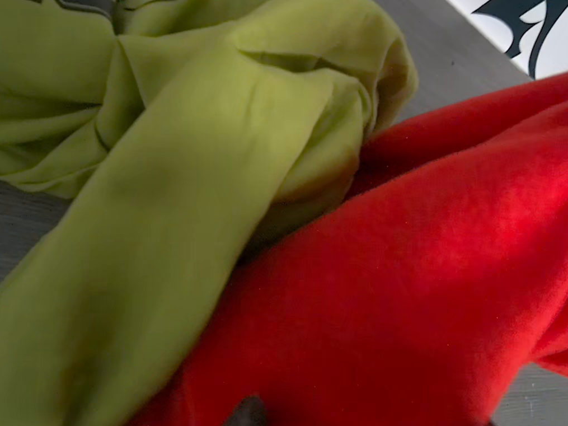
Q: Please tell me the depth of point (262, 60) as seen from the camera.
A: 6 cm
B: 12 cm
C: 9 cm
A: B: 12 cm
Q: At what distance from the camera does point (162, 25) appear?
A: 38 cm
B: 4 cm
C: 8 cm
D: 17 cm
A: D: 17 cm
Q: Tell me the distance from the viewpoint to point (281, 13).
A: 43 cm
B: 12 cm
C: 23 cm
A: B: 12 cm
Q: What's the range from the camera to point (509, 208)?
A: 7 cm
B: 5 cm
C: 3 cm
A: A: 7 cm
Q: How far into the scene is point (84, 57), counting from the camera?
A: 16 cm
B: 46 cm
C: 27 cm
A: A: 16 cm
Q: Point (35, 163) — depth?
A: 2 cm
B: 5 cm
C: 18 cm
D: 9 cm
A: C: 18 cm
